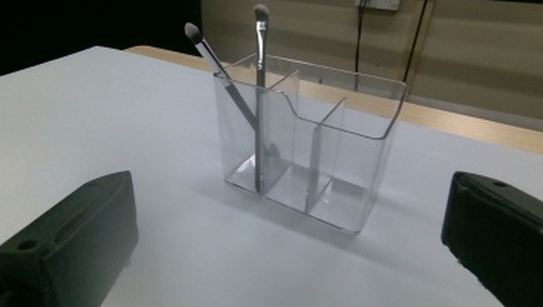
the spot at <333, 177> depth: 22.4 cm
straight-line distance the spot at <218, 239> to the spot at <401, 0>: 136.3 cm
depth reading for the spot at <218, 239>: 23.6 cm
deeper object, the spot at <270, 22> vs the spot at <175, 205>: The spot at <270, 22>
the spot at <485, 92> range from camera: 132.1 cm
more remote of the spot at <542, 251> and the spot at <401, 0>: The spot at <401, 0>
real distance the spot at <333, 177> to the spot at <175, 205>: 13.1 cm
